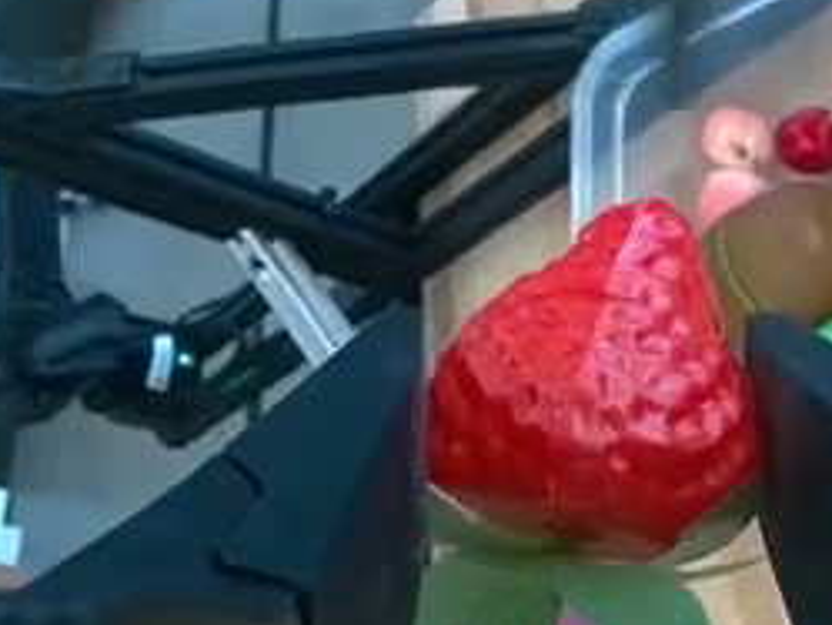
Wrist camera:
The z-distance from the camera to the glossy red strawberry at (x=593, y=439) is 9 centimeters.
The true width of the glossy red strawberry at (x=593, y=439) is 3 centimeters.
